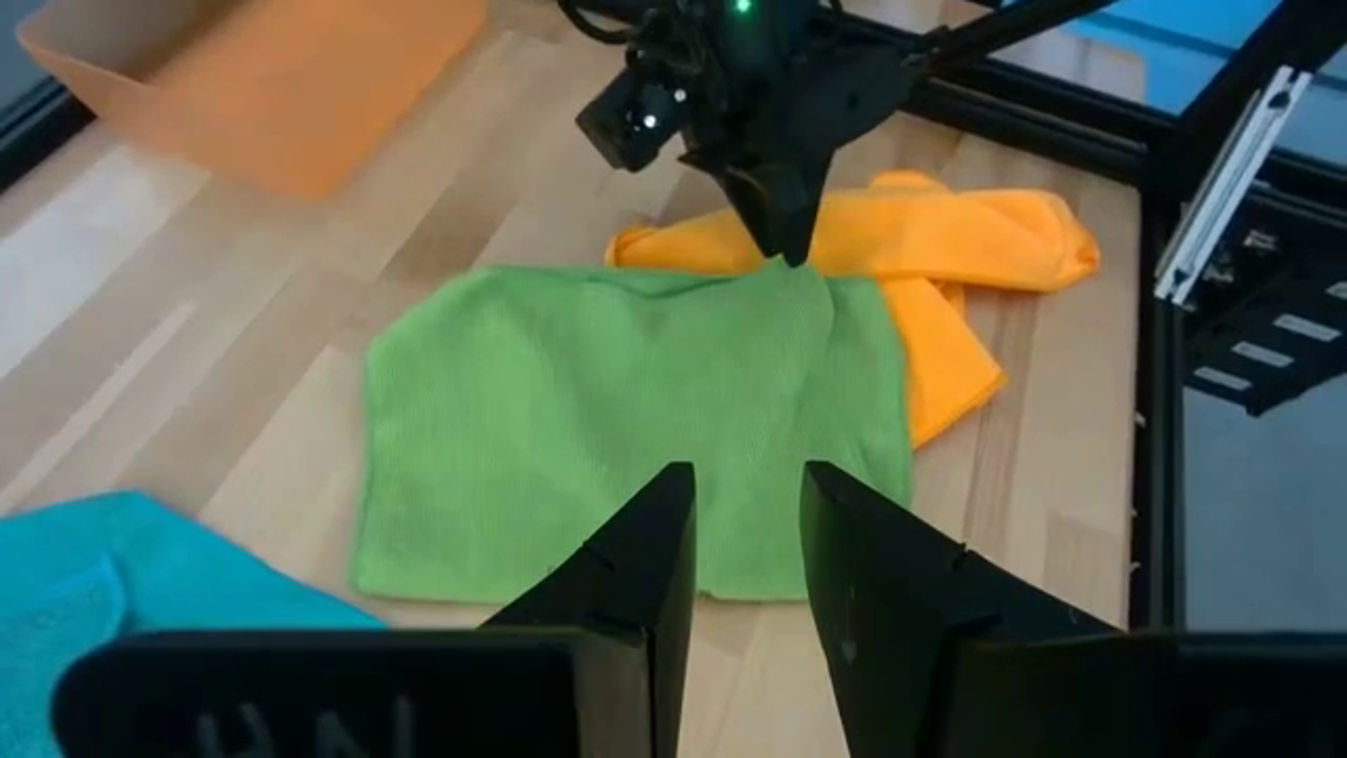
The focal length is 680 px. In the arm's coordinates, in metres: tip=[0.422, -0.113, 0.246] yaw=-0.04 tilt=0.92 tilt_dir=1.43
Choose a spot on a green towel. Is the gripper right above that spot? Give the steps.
Green towel: pixel (563, 377)
Where the gripper would land: (629, 708)
Gap right in the image ≈ -0.046 m
Gap up in the image ≈ 0.170 m
Image right, in the arm's axes = (cos(yaw), sin(yaw)) = (cos(-0.04), sin(-0.04)) = (0.999, -0.040)
Image up, in the arm's axes = (-sin(yaw), cos(yaw)) = (0.040, 0.999)
Move = gap right * image right + gap up * image up = -0.046 * (0.999, -0.040) + 0.170 * (0.040, 0.999) = (-0.039, 0.172) m
Target = tip + move = (0.422, -0.113) + (-0.039, 0.172) = (0.383, 0.059) m
Distance to move = sqrt((-0.039)^2 + 0.172^2) = 0.176 m
Lined up (within 0.02 m)? 0.176 >= 0.02, so no
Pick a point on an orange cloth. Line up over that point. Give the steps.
Orange cloth: pixel (929, 238)
Where the gripper would land: (629, 708)
Gap right in the image ≈ 0.170 m
Gap up in the image ≈ 0.260 m
Image right, in the arm's axes = (cos(yaw), sin(yaw)) = (cos(-0.04), sin(-0.04)) = (0.999, -0.040)
Image up, in the arm's axes = (-sin(yaw), cos(yaw)) = (0.040, 0.999)
Move = gap right * image right + gap up * image up = 0.170 * (0.999, -0.040) + 0.260 * (0.040, 0.999) = (0.180, 0.253) m
Target = tip + move = (0.422, -0.113) + (0.180, 0.253) = (0.602, 0.140) m
Distance to move = sqrt(0.180^2 + 0.253^2) = 0.310 m
Lined up before moving (within 0.02 m)? 0.310 >= 0.02, so no
